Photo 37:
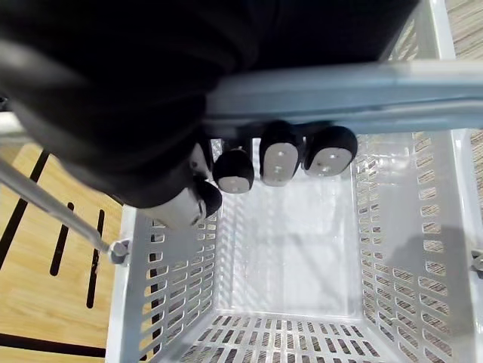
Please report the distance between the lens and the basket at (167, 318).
Around 22.4 centimetres.
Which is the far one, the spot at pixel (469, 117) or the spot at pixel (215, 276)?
The spot at pixel (215, 276).
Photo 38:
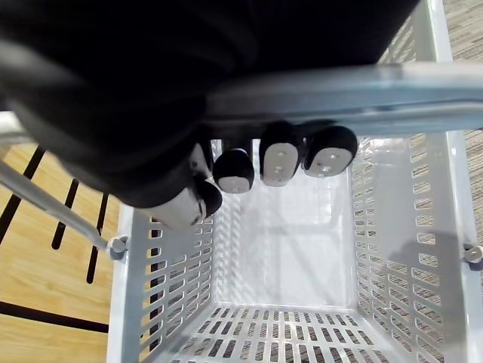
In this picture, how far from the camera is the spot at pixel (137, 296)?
Around 18.6 centimetres.
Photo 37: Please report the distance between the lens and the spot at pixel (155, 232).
Around 20.9 centimetres.
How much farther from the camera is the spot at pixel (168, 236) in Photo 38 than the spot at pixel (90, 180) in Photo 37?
17.5 centimetres.
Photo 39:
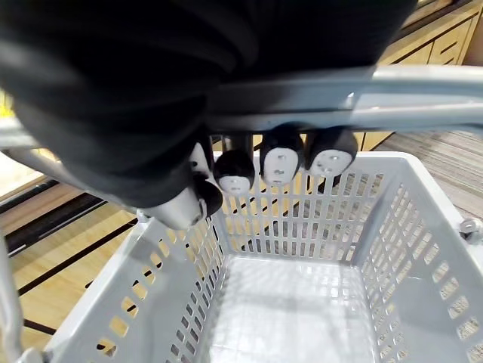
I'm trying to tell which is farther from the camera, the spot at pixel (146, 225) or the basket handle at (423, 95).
The spot at pixel (146, 225).
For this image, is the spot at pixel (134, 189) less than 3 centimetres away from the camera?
No.
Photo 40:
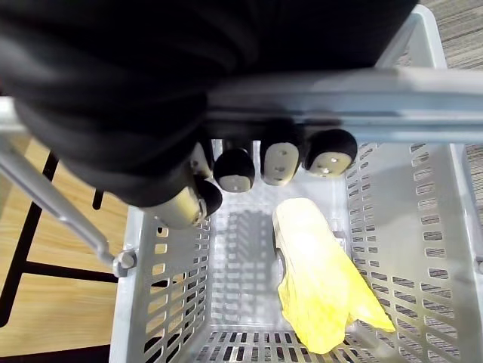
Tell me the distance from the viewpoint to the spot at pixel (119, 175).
Around 5.9 centimetres.
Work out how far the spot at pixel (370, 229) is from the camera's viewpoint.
Around 27.9 centimetres.
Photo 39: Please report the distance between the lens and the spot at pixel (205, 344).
Around 30.3 centimetres.
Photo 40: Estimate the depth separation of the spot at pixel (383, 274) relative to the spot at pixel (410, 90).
Around 18.9 centimetres.
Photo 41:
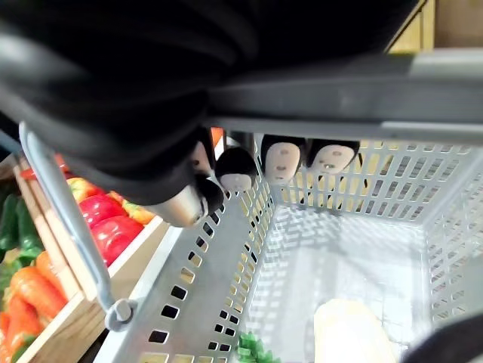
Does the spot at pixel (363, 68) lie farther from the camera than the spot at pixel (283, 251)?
No.
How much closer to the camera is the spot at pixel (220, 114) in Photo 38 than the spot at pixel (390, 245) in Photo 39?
19.0 centimetres.
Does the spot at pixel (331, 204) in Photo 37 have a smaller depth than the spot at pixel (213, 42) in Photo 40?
No.
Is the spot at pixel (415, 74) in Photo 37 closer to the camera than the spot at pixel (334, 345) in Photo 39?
Yes.
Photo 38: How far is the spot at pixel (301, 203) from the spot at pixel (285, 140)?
Around 29.6 centimetres.
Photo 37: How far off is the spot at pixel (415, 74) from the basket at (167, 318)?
Around 25.4 centimetres.
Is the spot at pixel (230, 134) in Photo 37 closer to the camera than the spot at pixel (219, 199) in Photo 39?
Yes.
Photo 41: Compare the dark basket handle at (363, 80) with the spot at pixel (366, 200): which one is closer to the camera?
The dark basket handle at (363, 80).
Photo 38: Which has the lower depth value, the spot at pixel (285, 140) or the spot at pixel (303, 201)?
The spot at pixel (285, 140).
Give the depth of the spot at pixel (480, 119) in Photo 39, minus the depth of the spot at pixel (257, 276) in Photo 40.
-26.4 centimetres.
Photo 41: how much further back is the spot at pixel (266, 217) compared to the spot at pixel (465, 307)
Around 14.3 centimetres.
